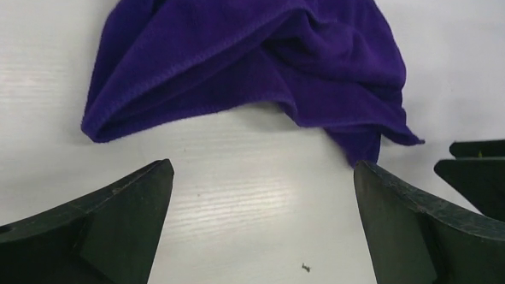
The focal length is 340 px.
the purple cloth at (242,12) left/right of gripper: Left.
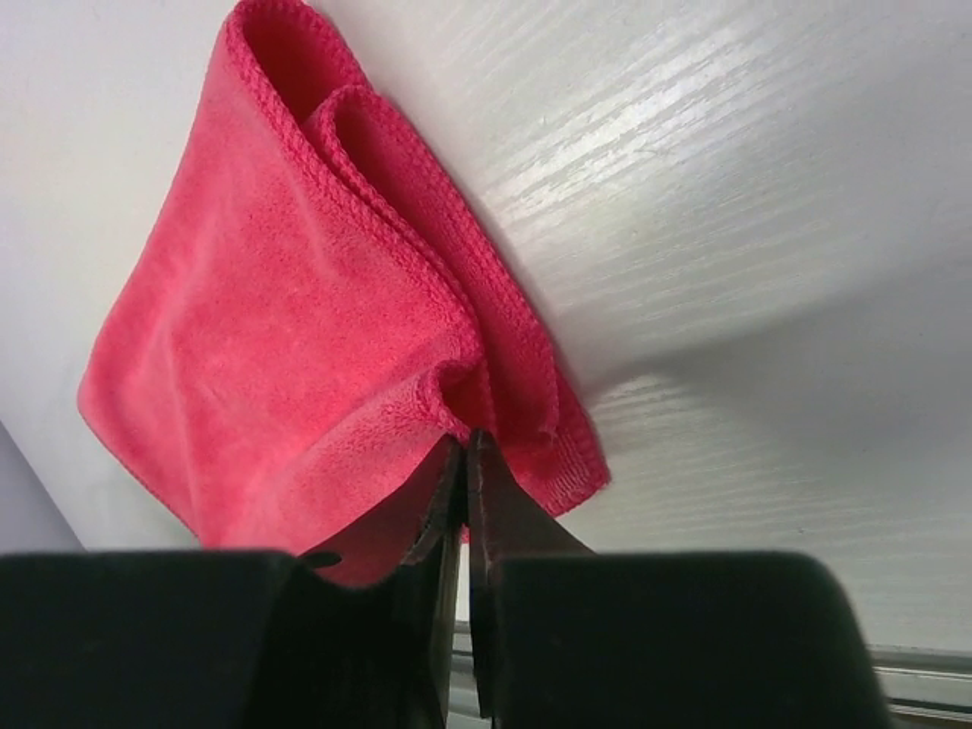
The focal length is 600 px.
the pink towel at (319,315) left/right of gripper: Left.
